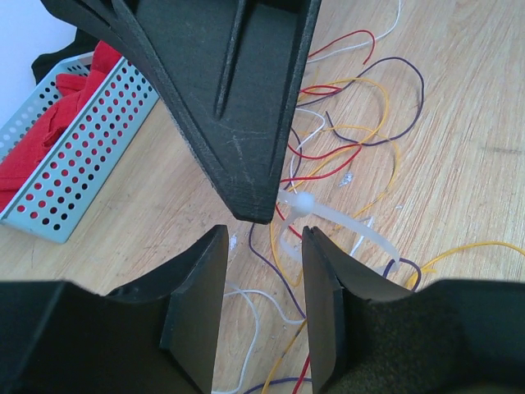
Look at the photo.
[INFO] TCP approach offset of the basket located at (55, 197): 0.16 meters.
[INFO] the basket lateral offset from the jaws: Left by 0.24 meters.
